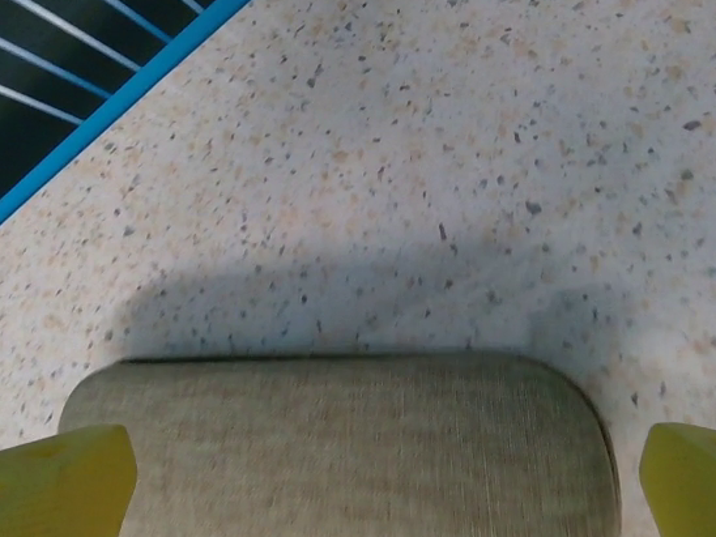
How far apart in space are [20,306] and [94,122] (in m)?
0.085

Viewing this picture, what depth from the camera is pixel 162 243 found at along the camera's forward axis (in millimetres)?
194

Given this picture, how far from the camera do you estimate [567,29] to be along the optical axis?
143 mm

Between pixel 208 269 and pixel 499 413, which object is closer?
pixel 499 413

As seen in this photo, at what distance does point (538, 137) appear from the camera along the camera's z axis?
0.144m

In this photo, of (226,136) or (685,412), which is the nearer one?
(685,412)

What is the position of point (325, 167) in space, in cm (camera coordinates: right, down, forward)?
(-1.1, -3.4, 17.1)

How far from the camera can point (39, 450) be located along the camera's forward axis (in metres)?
0.084

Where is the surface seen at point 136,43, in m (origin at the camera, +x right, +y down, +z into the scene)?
(-0.091, -0.092, 0.209)

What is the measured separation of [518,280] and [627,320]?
30 mm

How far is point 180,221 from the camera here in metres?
0.192

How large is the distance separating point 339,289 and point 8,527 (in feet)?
0.351

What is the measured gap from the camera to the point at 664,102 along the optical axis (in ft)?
0.432

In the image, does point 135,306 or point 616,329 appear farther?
point 135,306

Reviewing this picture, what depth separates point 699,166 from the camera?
5.01 inches

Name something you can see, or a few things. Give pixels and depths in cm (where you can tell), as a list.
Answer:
- desk [545,137]: 14.3 cm
- pencil case [336,463]

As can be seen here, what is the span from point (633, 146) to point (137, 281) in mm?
175

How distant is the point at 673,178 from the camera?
129mm
